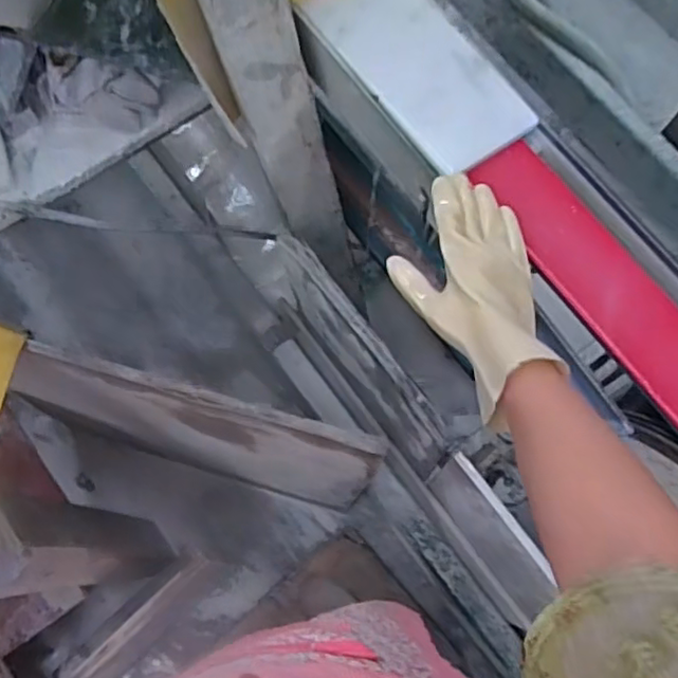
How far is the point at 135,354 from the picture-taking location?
4.351 feet

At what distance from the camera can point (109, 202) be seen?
54.60 inches

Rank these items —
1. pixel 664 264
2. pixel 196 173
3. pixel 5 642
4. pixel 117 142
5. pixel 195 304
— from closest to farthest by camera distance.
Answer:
pixel 664 264
pixel 117 142
pixel 5 642
pixel 195 304
pixel 196 173

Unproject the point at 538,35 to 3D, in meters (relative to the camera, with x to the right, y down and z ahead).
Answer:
(0.380, -0.578, 1.354)

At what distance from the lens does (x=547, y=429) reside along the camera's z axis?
0.40 m

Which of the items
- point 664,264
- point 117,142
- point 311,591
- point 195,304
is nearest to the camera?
point 664,264

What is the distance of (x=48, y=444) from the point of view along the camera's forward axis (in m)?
1.29

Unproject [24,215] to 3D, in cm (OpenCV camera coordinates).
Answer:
(-30.7, -12.0, 63.7)

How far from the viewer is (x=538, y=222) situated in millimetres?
570

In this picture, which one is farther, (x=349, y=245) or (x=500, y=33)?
(x=500, y=33)

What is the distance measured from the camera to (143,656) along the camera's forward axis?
1.15 metres

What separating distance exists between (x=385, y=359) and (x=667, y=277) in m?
0.27

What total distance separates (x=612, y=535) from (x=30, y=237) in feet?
4.54

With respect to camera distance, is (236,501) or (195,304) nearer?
(236,501)

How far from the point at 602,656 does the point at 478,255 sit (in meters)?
0.32

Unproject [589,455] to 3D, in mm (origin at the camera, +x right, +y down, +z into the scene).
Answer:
(139, 66, 374)

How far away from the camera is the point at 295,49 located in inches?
24.20

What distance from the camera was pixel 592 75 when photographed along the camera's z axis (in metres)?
1.30

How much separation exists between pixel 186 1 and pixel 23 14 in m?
0.13

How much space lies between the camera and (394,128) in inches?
24.02

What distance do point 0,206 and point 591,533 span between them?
0.58m

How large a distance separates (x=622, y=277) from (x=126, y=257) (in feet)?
3.66

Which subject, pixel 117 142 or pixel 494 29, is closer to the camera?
pixel 117 142
